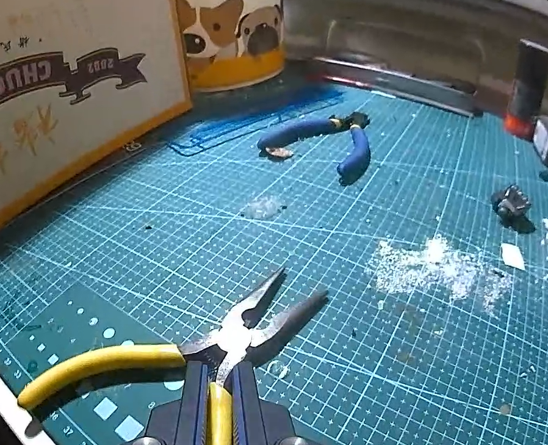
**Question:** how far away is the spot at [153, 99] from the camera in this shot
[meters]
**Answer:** Approx. 0.287 m

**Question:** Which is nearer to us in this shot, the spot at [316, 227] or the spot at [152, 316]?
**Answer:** The spot at [152, 316]

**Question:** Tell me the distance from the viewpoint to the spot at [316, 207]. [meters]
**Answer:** Approx. 0.209 m

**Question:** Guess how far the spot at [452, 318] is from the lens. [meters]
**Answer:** Approx. 0.148 m

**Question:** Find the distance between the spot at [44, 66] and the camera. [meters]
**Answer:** Approx. 0.195 m

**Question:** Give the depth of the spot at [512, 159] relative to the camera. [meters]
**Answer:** Approx. 0.271 m

